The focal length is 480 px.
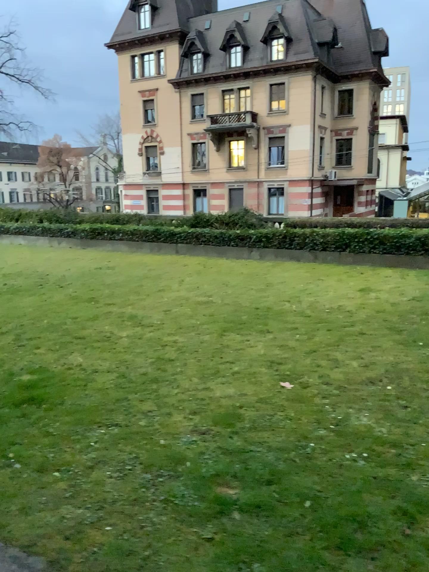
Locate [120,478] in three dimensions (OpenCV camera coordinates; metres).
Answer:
(-0.50, 1.07, 2.57)

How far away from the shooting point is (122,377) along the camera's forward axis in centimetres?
393

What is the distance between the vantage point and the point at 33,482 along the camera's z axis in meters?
2.54

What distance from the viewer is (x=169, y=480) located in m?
2.54

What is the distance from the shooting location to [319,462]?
105 inches

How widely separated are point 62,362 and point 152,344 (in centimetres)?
87

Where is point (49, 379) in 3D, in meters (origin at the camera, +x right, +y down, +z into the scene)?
(-1.34, 0.82, 3.89)

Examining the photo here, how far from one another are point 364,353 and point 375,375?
1.72 ft

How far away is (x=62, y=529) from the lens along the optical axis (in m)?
2.17

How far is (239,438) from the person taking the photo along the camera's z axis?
2.94 meters

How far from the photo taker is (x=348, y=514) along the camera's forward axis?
2221mm

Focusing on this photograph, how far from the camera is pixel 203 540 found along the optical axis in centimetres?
209

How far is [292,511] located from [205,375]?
178 cm

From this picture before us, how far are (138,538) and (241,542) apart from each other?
45 cm

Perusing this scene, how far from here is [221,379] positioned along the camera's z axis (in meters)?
3.85

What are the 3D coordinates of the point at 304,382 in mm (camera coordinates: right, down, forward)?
(710, 805, 3742)
